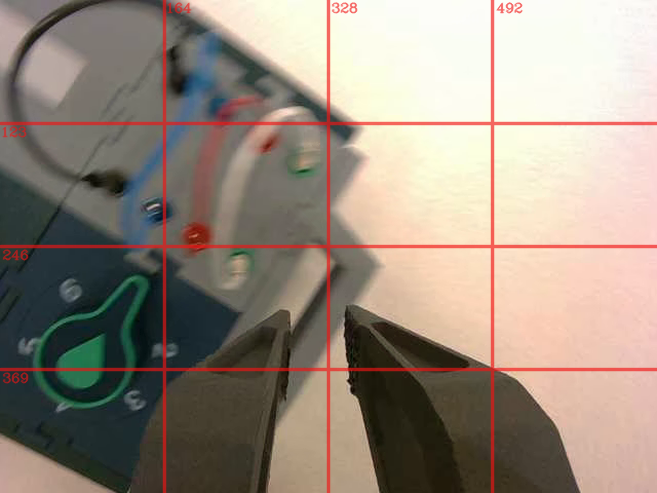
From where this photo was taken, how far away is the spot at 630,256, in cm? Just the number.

35.9

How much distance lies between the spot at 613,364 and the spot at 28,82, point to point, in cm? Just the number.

43.5

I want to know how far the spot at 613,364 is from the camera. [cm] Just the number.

36.4

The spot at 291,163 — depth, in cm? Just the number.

21.1

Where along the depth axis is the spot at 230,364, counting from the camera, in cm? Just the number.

9.2

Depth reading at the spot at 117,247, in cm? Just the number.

19.7

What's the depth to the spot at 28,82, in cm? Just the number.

18.4

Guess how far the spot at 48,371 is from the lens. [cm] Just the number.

17.6

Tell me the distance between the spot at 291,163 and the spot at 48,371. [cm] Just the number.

14.3

